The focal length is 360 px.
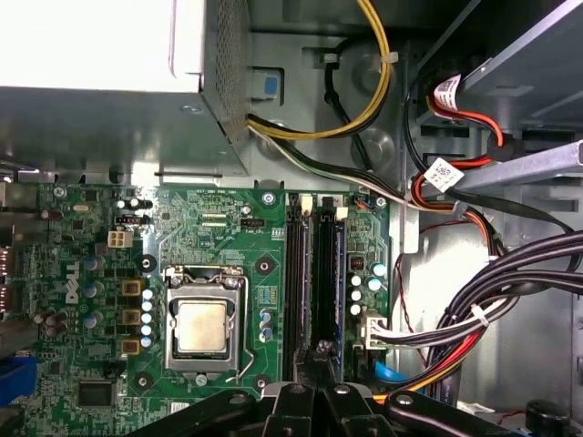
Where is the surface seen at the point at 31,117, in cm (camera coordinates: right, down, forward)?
(-8.4, -3.4, 11.6)

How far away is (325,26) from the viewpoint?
9.35 inches

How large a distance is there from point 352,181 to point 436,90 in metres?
0.07

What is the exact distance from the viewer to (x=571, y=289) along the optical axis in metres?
0.15

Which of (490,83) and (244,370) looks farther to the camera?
(244,370)

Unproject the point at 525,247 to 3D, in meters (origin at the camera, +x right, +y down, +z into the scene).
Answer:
(0.117, 0.012, 0.178)

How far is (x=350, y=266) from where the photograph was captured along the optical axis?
0.741 ft

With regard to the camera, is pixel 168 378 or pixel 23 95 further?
pixel 168 378

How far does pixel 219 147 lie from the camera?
15.4 cm

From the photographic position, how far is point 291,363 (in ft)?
0.74

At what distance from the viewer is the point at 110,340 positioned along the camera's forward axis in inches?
8.94

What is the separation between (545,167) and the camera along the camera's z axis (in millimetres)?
116

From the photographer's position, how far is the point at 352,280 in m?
0.22

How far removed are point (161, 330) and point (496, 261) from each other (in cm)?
19.8

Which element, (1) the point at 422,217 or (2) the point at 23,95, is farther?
(1) the point at 422,217

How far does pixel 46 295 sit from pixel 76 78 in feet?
0.62

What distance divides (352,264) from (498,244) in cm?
8.2

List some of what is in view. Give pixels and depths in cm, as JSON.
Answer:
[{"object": "green board", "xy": [229, 228], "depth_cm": 23.1}, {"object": "processor socket", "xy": [202, 326], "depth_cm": 22.4}]
